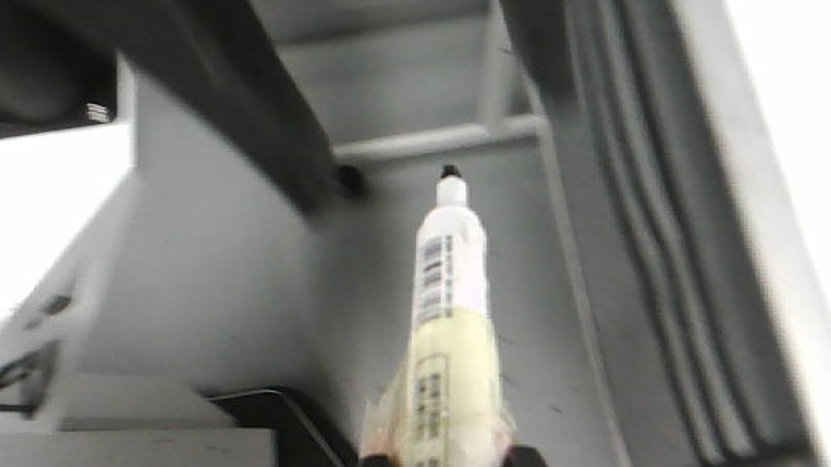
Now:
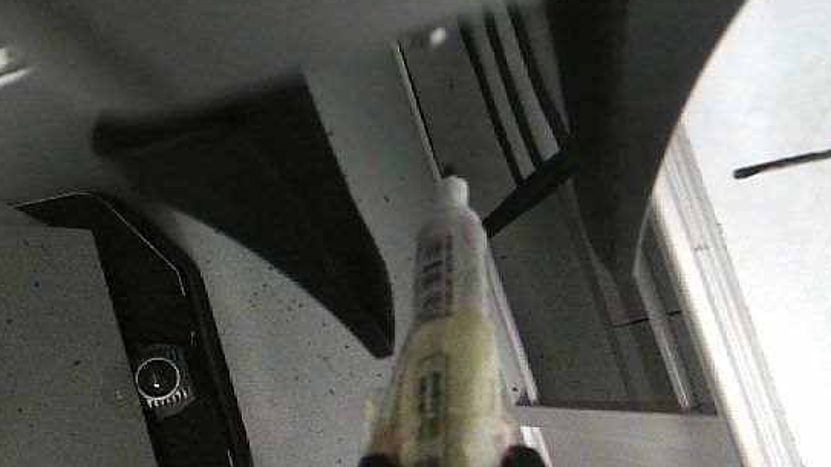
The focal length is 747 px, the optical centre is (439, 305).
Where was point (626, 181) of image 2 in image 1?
moved
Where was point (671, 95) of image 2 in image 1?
moved
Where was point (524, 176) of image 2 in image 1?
[708, 462]
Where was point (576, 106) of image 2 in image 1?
moved
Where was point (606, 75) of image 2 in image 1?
moved
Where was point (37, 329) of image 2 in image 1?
out of view
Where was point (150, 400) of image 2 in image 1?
out of view
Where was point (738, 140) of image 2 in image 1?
out of view
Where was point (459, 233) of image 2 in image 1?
moved
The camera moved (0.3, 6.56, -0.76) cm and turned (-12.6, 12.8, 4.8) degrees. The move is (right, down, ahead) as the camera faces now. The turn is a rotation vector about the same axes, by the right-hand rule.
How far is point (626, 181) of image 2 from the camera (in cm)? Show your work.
Same point in image 1: it moved, so can't triangulate
Estimated depth ≈ 12.4 cm
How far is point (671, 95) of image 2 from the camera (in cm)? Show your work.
Same point in image 1: it moved, so can't triangulate
Estimated depth ≈ 11.0 cm
